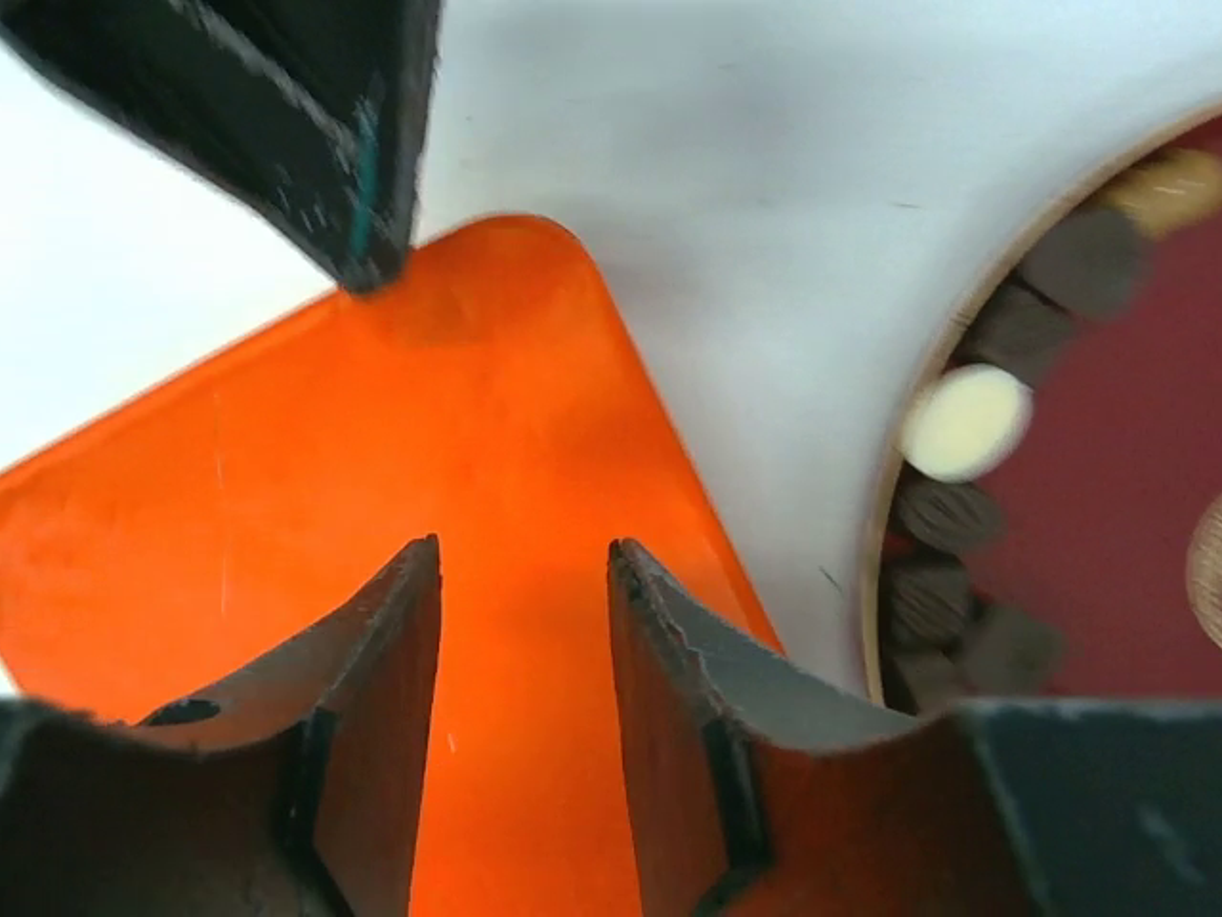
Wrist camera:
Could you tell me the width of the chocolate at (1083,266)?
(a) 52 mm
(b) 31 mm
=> (b)
